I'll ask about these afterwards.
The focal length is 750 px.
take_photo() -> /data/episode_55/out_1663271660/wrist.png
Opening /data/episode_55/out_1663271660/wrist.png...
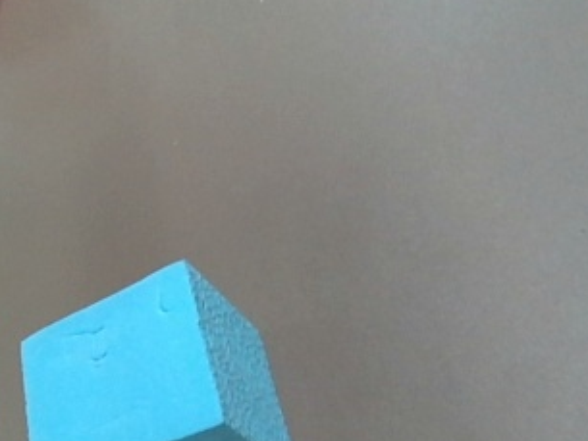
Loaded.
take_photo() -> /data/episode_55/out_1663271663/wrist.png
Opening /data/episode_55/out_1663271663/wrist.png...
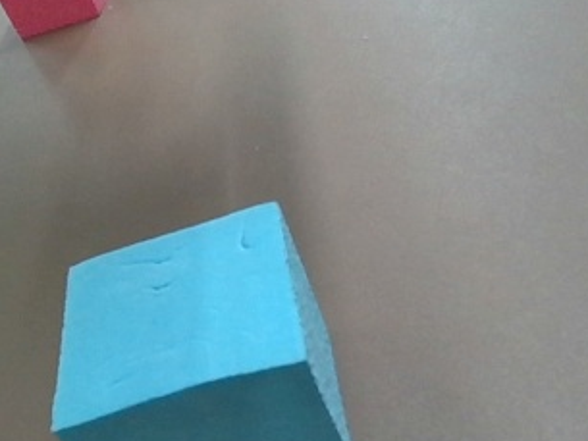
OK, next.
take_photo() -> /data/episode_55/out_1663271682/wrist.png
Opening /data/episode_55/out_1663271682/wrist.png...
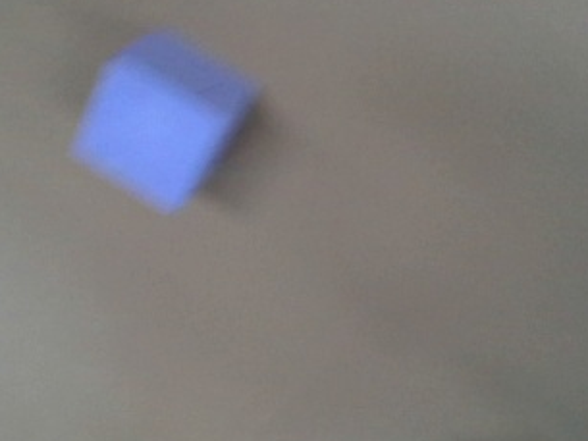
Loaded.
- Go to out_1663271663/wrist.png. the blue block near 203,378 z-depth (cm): 16.5
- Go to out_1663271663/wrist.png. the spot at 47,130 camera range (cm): 39.8
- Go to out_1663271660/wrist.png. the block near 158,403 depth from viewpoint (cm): 20.4
